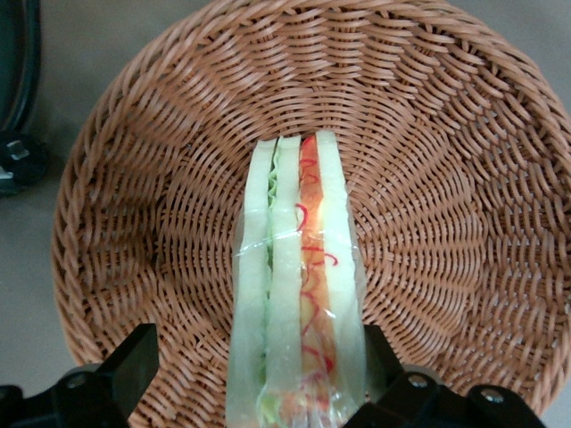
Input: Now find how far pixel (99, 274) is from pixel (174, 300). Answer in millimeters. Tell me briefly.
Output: Close to 50 mm.
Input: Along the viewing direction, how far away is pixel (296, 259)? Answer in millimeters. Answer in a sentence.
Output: Its depth is about 145 mm.
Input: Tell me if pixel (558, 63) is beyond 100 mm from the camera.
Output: Yes
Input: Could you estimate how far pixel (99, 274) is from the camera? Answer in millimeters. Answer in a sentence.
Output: That's 190 mm.
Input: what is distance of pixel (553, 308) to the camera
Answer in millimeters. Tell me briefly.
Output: About 195 mm from the camera.
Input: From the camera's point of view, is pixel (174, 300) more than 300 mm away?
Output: No
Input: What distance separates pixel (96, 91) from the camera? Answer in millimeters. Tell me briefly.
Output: Approximately 223 mm.
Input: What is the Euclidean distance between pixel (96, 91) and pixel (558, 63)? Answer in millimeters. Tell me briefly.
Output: Best guess: 310 mm.
